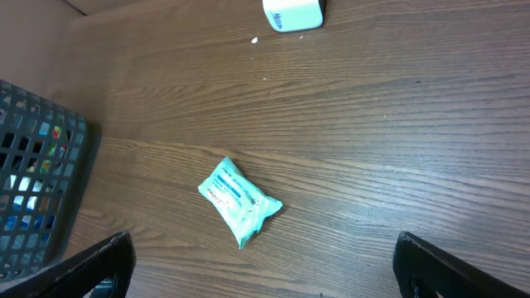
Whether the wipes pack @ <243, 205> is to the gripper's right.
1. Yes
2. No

2

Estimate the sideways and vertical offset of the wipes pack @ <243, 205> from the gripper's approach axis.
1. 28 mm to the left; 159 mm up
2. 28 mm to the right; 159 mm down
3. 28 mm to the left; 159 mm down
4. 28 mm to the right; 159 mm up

3

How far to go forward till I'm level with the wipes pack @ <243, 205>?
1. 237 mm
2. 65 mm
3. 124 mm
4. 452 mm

1

